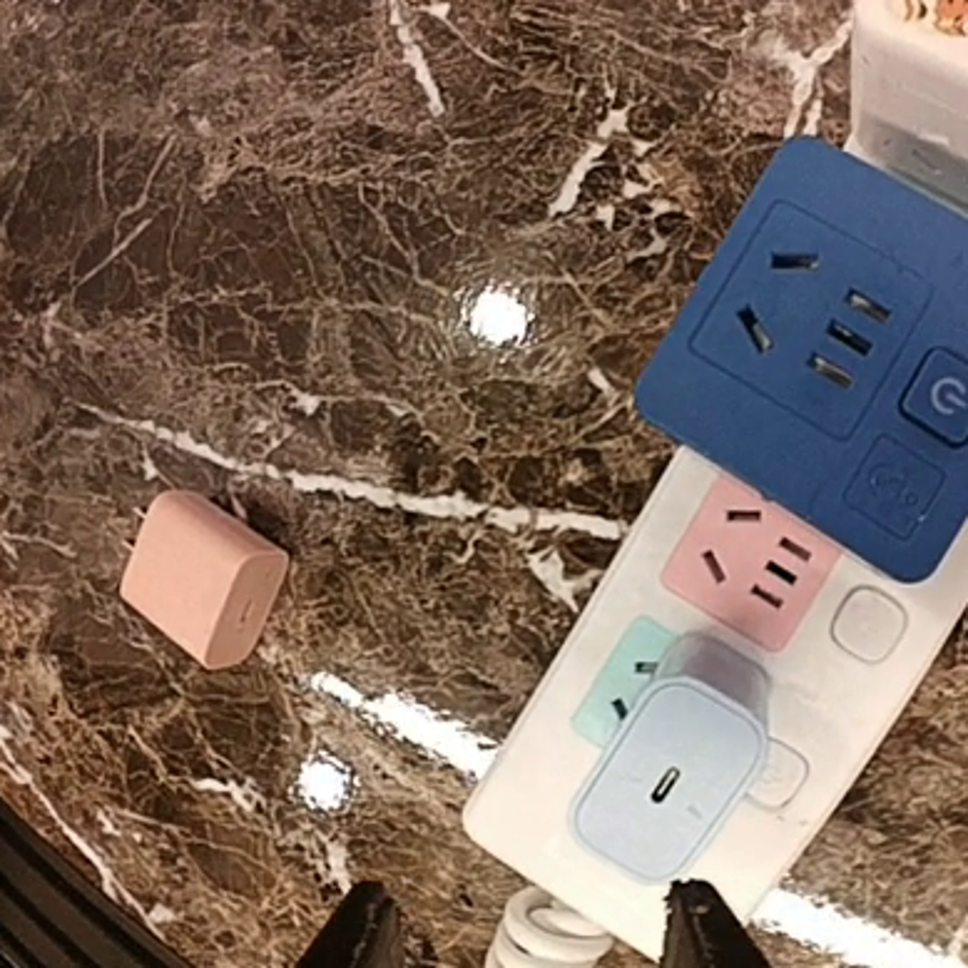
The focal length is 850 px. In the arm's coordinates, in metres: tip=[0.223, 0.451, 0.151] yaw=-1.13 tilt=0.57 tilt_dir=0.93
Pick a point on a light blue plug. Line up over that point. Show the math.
Light blue plug: pixel (685, 757)
Where the gripper would land: (636, 776)
Gap right in the image ≈ 0.009 m
Gap up in the image ≈ 0.005 m
Image right, in the arm's axes = (cos(yaw), sin(yaw)) = (cos(-1.13), sin(-1.13)) = (0.427, -0.904)
Image up, in the arm's axes = (-sin(yaw), cos(yaw)) = (0.904, 0.427)
Move = gap right × image right + gap up × image up = 0.009 × (0.427, -0.904) + 0.005 × (0.904, 0.427) = (0.008, -0.006) m
Target = tip + move = (0.223, 0.451) + (0.008, -0.006) = (0.231, 0.445) m
Distance to move = √(0.008² + (-0.006)²) = 0.010 m
Lined up before moving (within 0.02 m)? 0.010 < 0.02, so yes
